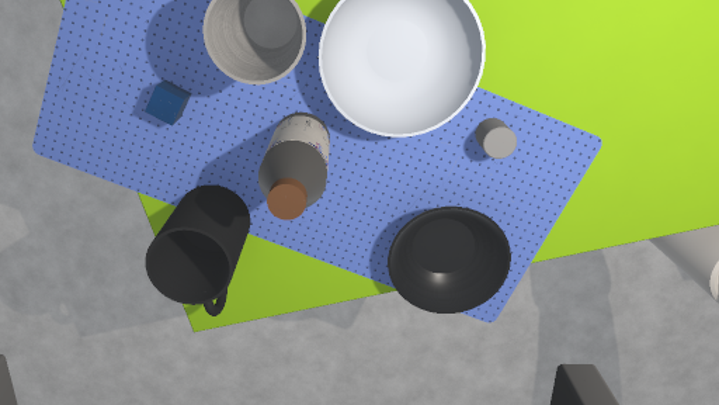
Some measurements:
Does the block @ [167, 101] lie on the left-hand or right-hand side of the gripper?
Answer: left
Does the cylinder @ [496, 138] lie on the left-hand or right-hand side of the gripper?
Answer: right
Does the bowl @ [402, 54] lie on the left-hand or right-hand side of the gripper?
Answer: right
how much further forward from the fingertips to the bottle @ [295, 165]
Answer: 0.32 m
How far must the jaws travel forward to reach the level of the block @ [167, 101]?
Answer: 0.42 m
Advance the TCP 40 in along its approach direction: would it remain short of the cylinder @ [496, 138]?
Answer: no
